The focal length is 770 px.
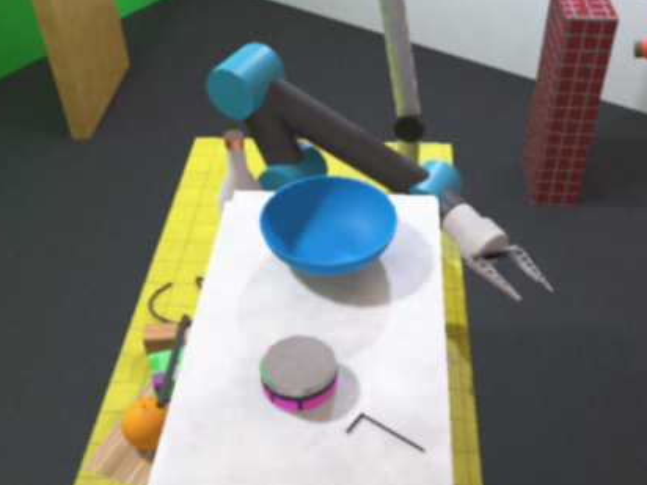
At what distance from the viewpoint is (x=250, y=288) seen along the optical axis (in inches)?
38.65

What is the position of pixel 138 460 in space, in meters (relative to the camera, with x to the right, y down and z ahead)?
(-0.257, 0.307, 1.105)

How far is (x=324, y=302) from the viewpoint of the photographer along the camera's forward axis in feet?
3.144

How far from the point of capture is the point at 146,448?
109.3cm

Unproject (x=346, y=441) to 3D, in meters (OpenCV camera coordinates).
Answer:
(0.024, 0.209, 0.806)

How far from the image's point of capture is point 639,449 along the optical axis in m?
1.933

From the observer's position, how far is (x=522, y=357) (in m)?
2.177

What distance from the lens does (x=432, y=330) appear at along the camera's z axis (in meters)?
0.917

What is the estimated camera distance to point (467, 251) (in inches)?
49.08

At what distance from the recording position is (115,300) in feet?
7.898

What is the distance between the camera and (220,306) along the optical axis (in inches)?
37.75

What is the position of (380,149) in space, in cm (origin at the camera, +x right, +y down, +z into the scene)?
(9.6, -15.4, 127.7)
